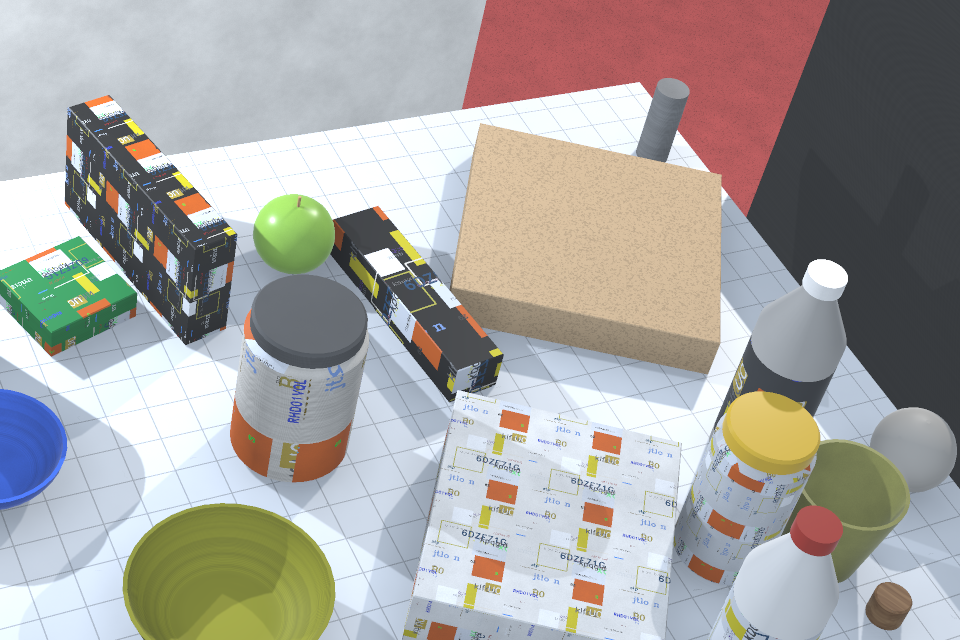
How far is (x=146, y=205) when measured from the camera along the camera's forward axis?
1357 millimetres

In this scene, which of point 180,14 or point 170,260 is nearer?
point 170,260

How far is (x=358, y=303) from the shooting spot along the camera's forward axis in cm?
126.2

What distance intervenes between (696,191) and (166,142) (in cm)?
66.2

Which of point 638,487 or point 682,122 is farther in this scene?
point 682,122

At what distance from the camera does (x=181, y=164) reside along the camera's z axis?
60.57 inches

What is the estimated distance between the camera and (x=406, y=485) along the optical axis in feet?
4.370

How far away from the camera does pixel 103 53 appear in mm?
1840

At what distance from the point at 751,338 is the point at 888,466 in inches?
5.42

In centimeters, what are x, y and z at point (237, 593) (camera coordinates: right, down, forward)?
(-16.6, 18.8, 123.1)

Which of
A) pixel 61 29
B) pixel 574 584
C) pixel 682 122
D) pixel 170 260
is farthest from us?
pixel 682 122

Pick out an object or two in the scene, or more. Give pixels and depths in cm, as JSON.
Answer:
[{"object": "box", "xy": [591, 249], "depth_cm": 150.1}]

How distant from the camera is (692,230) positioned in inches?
60.74

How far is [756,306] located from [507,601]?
46.0 cm

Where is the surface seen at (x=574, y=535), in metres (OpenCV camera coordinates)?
(0.066, 0.150, 1.246)

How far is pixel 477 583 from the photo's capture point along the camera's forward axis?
120.1 cm

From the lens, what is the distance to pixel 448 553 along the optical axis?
121.5cm

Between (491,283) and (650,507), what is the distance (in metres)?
0.261
